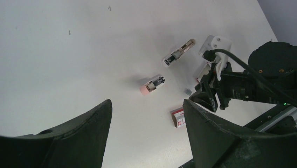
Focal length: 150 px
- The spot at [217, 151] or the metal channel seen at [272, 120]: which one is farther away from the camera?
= metal channel seen at [272, 120]
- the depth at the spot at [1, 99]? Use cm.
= 30
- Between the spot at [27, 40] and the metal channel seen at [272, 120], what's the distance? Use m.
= 0.75
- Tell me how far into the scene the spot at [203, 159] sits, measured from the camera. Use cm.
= 10
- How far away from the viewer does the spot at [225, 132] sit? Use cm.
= 7
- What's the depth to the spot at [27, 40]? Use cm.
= 34
